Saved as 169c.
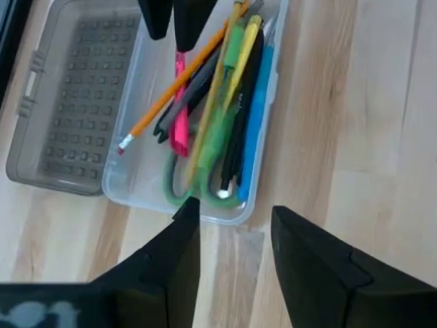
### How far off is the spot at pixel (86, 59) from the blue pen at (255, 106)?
217 mm

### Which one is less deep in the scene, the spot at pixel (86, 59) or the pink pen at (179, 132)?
The pink pen at (179, 132)

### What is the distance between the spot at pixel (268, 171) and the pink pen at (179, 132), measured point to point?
82 mm

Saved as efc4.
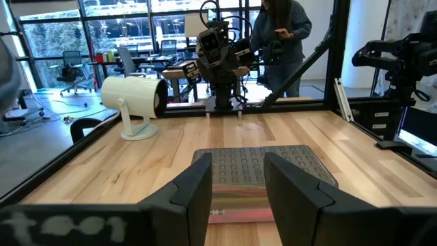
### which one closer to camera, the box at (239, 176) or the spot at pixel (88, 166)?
The box at (239, 176)

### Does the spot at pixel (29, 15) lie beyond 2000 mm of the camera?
Yes

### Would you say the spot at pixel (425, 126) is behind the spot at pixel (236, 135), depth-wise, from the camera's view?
Yes

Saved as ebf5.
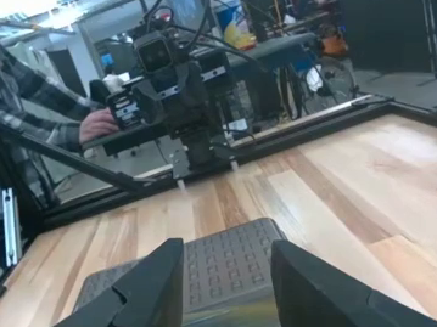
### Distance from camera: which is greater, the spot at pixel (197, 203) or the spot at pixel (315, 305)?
The spot at pixel (197, 203)

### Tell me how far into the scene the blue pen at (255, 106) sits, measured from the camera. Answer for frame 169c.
269 mm

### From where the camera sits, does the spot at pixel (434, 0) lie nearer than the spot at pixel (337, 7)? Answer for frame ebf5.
Yes

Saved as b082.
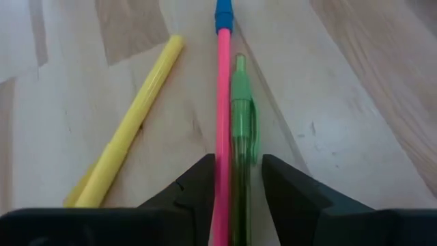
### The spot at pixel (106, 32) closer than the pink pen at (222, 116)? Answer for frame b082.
No

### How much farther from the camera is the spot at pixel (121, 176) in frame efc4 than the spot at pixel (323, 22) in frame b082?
312 mm

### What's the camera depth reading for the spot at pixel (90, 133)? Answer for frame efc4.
623 mm

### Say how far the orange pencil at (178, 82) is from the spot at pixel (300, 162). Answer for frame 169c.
125 mm

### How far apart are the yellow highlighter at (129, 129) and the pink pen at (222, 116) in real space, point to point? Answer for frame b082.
54 mm

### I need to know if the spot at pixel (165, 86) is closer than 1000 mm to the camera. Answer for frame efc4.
Yes

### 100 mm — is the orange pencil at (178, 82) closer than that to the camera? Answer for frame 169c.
No

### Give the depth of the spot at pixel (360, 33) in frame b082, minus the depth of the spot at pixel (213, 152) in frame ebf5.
-632 mm

